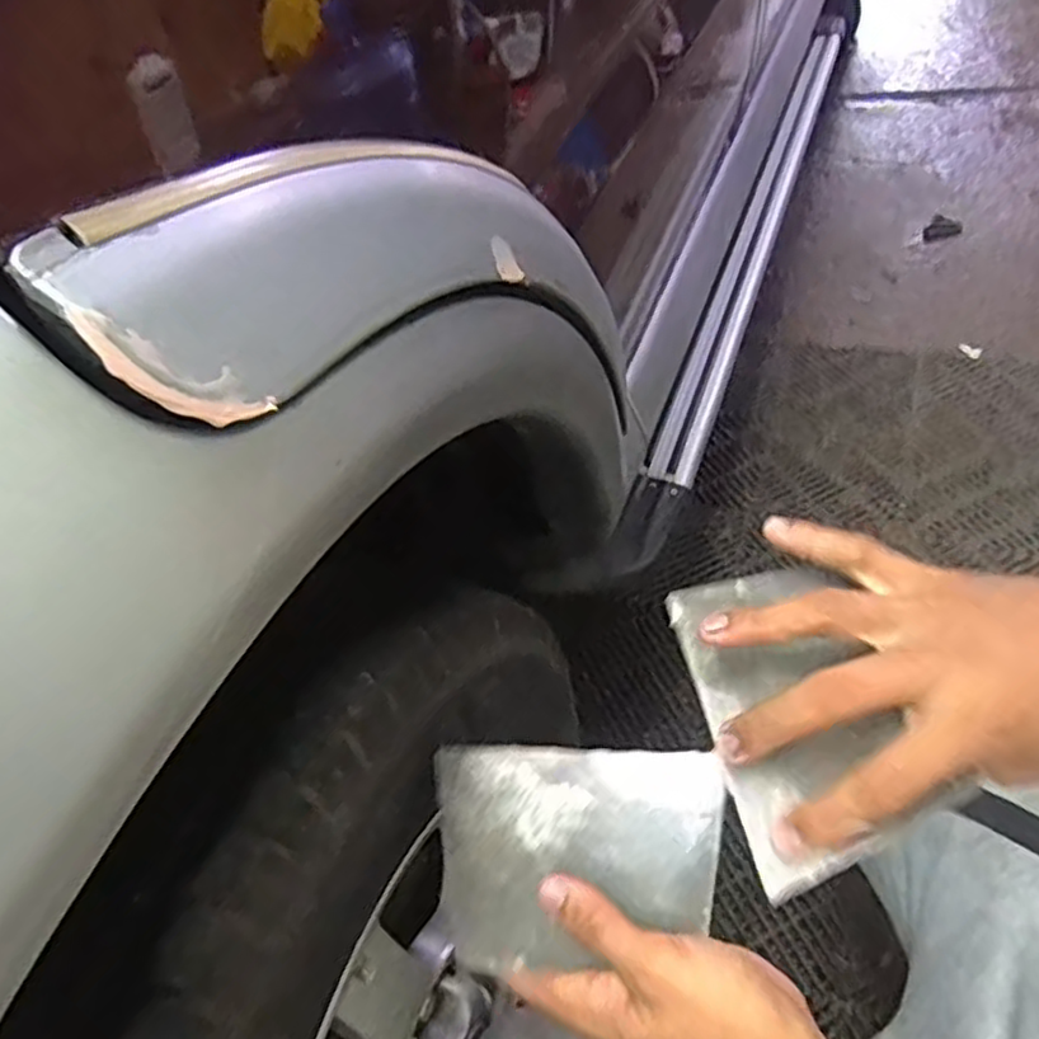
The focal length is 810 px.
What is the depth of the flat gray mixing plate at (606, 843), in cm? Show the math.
Edge pixels: (442, 861), (717, 861)
Actual size ~ 13.5 cm
Size in the image = 717 - 442 = 275 px
Depth = focal length * actual size / size in the image = 810 * 13.5 / 275 = 39.8 cm
